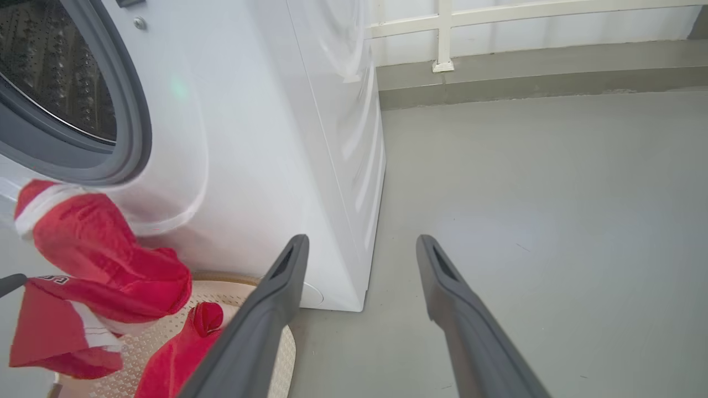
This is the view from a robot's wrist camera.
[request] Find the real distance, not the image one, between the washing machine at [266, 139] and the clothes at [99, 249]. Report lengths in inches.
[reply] about 7.9 in
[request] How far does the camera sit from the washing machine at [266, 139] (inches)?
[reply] about 9.2 in
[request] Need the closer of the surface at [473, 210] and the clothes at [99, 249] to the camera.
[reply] the clothes at [99, 249]
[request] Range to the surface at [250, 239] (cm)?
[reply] about 35.2 cm
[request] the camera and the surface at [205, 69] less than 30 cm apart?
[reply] yes
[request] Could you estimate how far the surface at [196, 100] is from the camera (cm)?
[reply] about 22.1 cm
